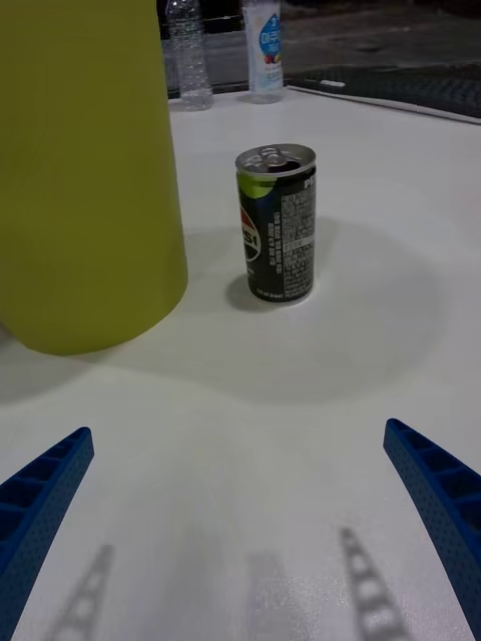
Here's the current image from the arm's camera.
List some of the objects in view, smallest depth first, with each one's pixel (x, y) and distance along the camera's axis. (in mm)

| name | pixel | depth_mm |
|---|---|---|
| black soda can | [277, 183] | 238 |
| yellow-green cylindrical container | [92, 256] | 243 |
| clear plastic bottle | [262, 17] | 645 |
| clear plastic bottle | [183, 17] | 667 |

